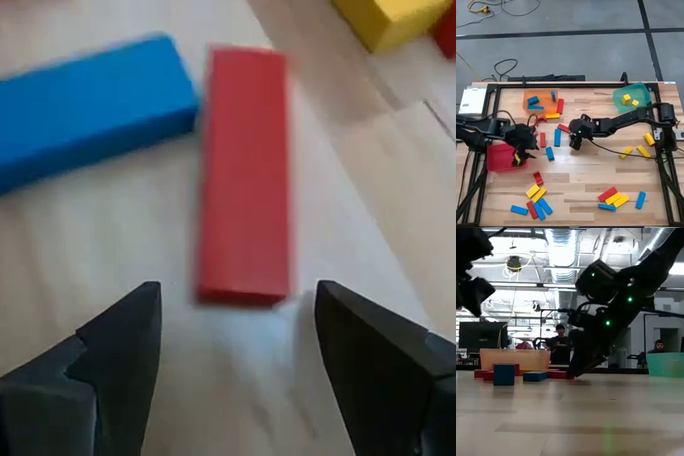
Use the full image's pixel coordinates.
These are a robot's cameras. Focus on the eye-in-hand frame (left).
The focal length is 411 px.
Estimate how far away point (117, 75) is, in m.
0.12
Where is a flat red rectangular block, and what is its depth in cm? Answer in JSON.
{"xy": [243, 174], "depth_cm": 11.3}
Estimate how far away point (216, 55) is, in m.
0.13
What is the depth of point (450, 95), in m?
0.14
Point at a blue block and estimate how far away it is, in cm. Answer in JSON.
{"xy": [33, 120], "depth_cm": 11.7}
